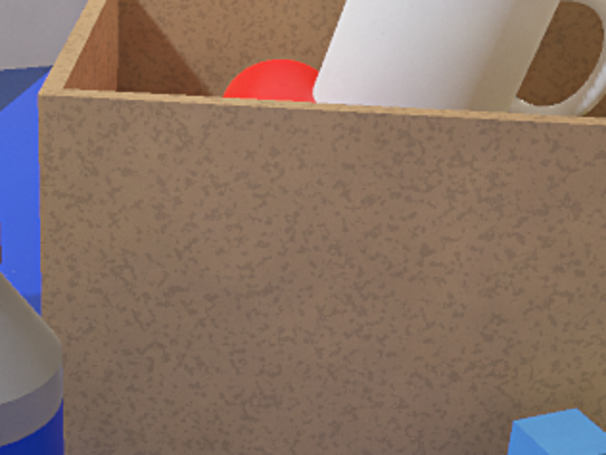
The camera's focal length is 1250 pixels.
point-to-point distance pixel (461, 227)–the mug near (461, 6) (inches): 3.8
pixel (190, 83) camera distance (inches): 25.8
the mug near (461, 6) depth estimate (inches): 20.3
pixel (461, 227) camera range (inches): 18.9
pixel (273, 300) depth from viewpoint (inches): 19.4
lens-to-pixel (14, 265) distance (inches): 27.6
